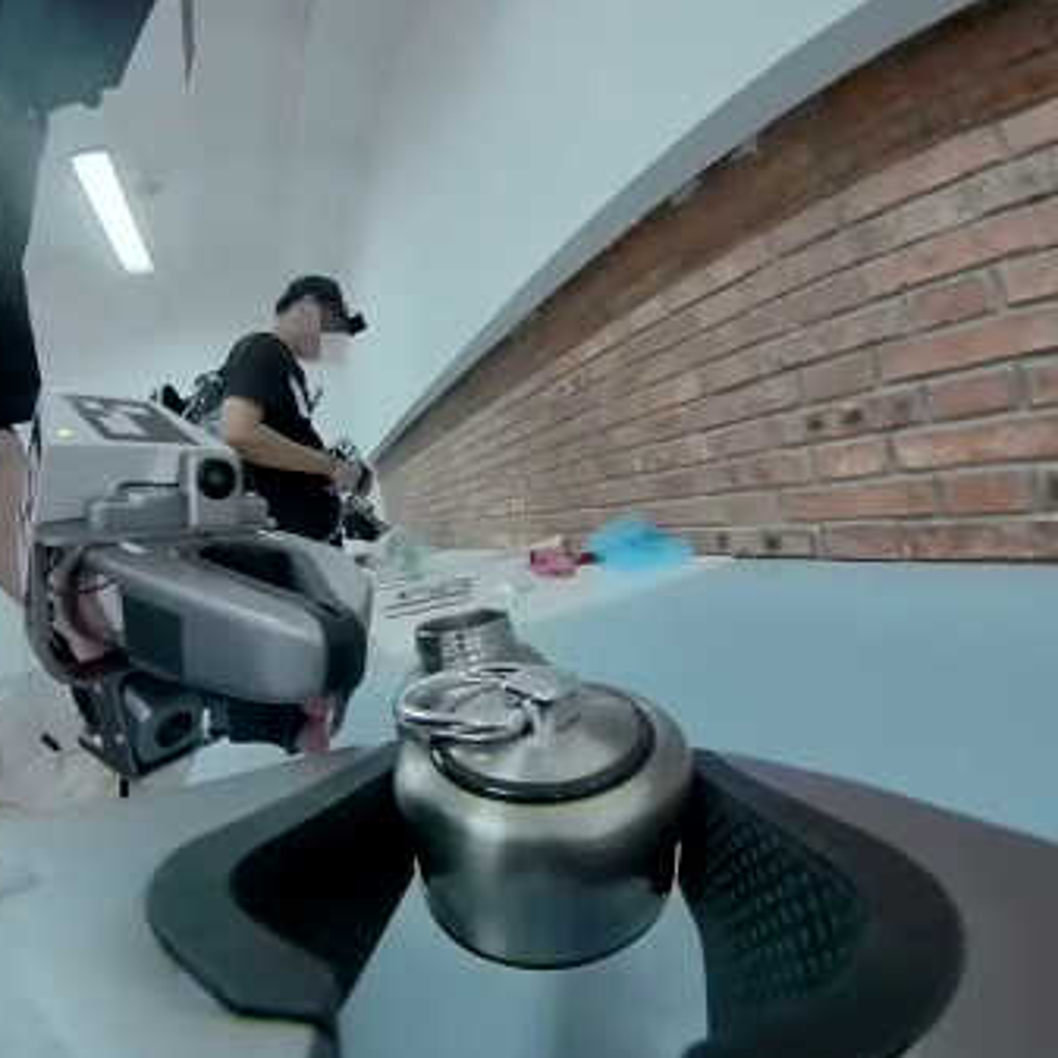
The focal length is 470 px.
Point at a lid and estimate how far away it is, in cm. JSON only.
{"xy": [516, 733], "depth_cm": 7.7}
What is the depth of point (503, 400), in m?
1.473
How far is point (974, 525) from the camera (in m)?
0.451
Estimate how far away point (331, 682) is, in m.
0.111
